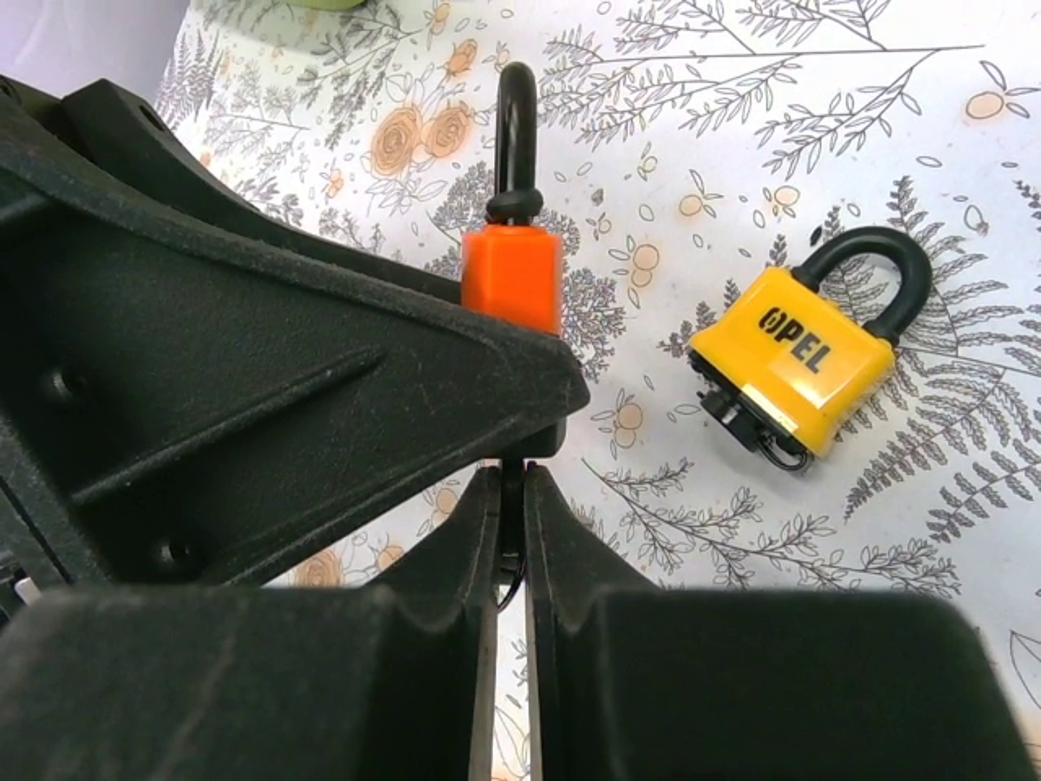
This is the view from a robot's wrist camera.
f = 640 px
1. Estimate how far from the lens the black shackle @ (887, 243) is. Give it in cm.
Its depth is about 17.7 centimeters.
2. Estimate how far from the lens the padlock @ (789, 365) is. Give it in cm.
Its depth is about 17.4 centimeters.
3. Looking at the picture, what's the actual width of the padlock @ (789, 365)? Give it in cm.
Looks like 4.4 centimeters.
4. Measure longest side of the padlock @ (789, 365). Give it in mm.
Roughly 72 millimeters at its longest.
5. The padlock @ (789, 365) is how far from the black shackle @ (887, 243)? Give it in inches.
That's roughly 1.8 inches.
